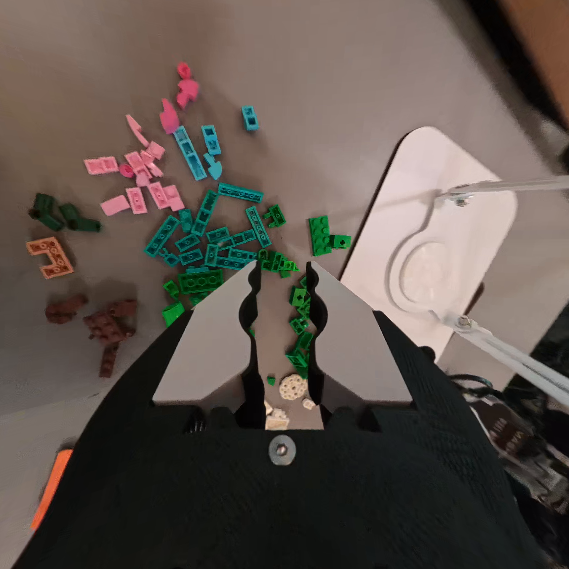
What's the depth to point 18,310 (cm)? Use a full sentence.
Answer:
From where the picture was taken, point 18,310 is about 16.0 centimetres away.
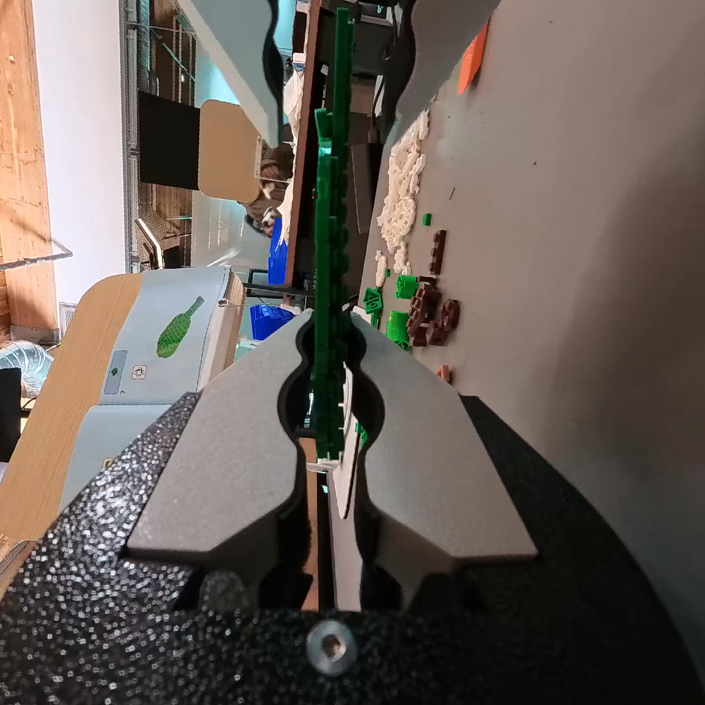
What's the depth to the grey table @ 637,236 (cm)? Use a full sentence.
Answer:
From where the picture was taken, the grey table @ 637,236 is about 10.1 centimetres away.
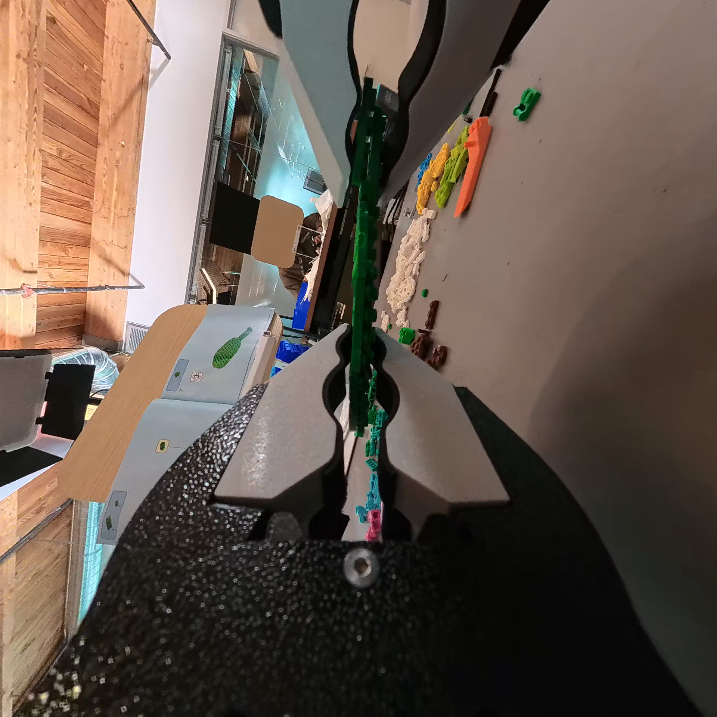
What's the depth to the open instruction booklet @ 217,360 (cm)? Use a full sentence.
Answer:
From where the picture was taken, the open instruction booklet @ 217,360 is about 48.0 centimetres away.
